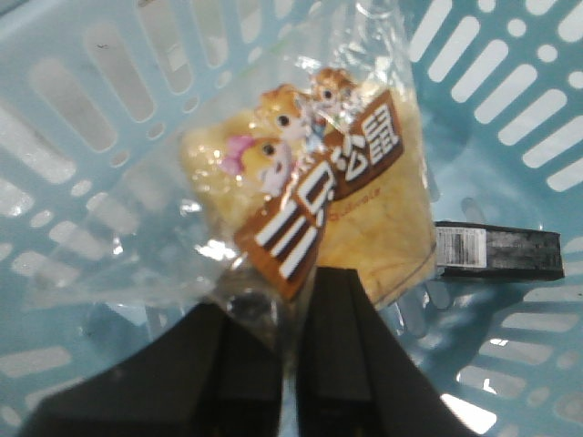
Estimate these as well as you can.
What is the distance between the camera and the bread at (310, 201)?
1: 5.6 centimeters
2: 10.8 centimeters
2
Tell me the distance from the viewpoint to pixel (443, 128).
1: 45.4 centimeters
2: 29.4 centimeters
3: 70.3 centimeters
2
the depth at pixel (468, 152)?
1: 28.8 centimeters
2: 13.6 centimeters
1
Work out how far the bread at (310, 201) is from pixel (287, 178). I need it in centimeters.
0.8 centimeters
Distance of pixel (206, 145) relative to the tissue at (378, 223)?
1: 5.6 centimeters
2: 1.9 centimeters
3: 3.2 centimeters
1
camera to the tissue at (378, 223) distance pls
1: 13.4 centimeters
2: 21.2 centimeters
1
